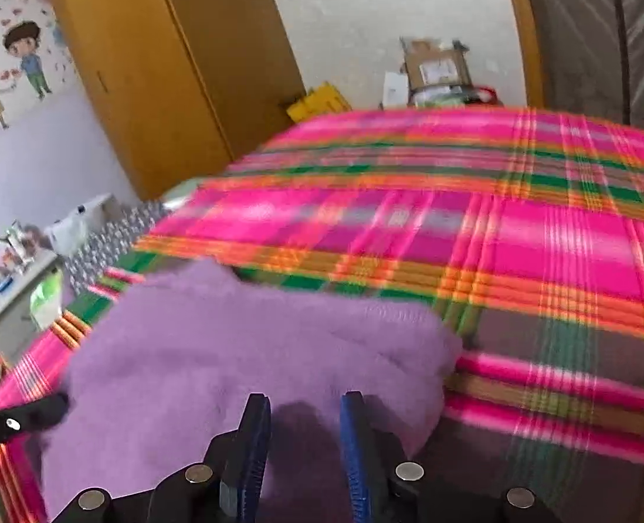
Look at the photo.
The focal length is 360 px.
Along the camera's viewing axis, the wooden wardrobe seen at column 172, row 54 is 101.0 cm out.
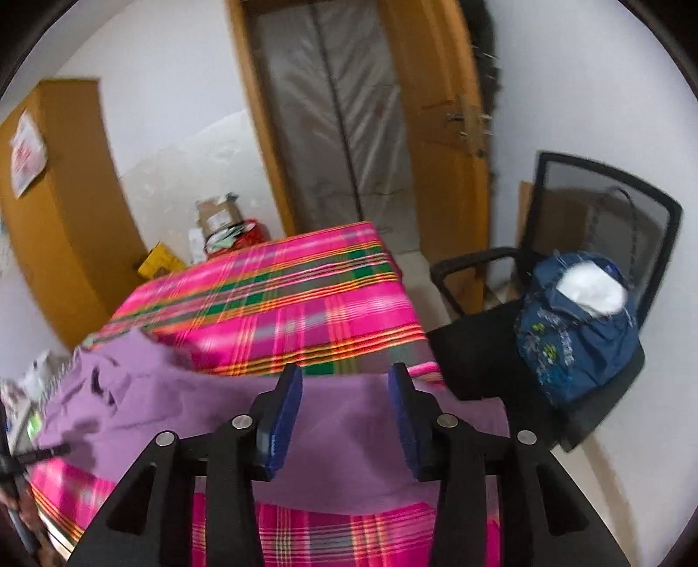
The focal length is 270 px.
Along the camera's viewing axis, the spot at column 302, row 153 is 145.8 cm out.
